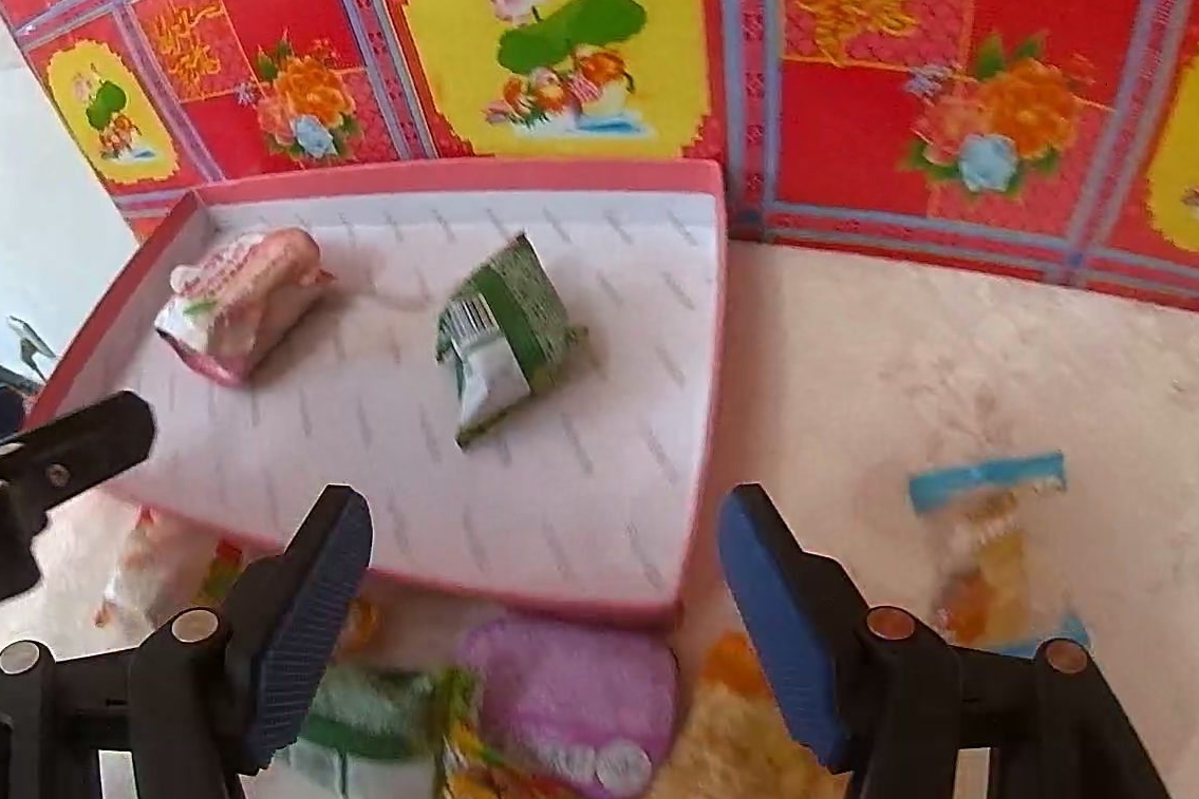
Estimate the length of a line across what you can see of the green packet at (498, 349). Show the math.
Actual span ≈ 4.2 cm
Opposite edges: (457, 288), (530, 396)
Apparent span = sqrt((530 - 457)^2 + (396 - 288)^2) = 130 px
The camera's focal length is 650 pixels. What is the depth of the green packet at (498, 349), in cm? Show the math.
Distance from the camera = focal length * actual span / apparent span = 650 * 4.2 / 130 = 21.0 cm
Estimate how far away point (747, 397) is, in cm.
20.9
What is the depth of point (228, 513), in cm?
21.1
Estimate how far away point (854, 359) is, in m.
0.209
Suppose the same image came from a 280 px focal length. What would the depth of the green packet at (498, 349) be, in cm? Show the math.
Distance from the camera = focal length * actual span / apparent span = 280 * 4.2 / 130 = 9.0 cm
